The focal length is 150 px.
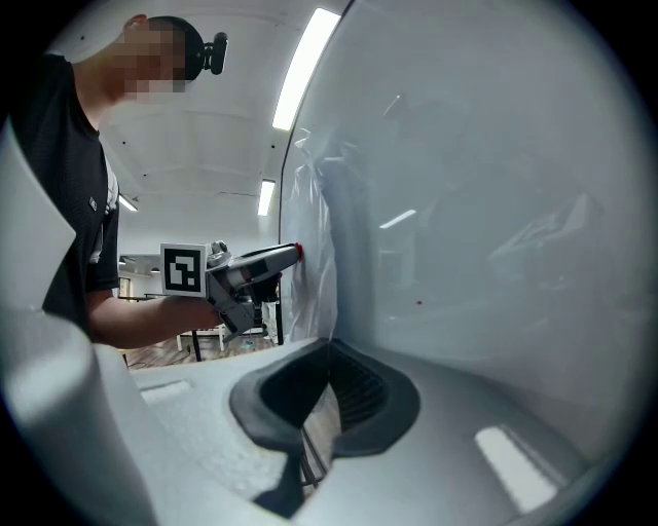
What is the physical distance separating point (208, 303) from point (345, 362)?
229mm

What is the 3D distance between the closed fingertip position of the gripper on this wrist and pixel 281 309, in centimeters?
45.6

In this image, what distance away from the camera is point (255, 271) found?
0.218 meters

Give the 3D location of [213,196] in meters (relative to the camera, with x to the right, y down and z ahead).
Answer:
(-3.171, -1.750, 3.440)

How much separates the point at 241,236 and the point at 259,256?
172.43 inches

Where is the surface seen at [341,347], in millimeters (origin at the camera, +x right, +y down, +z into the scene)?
(7, 57, 94)

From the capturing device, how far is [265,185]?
227.8cm

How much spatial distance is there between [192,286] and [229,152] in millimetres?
3468

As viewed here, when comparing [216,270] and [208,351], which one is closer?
[216,270]

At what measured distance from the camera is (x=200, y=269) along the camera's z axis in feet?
0.556

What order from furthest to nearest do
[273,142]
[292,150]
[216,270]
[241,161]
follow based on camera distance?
[241,161] > [273,142] > [292,150] > [216,270]

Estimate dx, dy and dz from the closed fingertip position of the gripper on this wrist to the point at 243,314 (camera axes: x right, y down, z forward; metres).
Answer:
(-0.136, 0.035, 0.121)

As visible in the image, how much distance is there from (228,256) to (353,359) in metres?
0.239

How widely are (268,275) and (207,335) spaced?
179.28 inches

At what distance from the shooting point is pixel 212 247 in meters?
0.215

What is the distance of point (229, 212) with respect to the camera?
3705mm

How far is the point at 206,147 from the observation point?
80.31 inches

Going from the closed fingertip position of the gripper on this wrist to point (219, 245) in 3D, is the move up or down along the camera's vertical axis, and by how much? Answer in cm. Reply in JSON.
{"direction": "up", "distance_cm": 8.0}

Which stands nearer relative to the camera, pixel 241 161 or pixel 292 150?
pixel 292 150

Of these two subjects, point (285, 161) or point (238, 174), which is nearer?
point (285, 161)

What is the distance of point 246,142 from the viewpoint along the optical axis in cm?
216.8

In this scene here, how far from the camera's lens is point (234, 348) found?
8.791 feet

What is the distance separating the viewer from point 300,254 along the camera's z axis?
0.241 m

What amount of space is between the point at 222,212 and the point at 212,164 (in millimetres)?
1422

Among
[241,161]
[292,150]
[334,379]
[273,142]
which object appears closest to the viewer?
[334,379]

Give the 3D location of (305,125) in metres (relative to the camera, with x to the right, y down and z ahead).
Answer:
(-0.049, -0.266, 0.246)
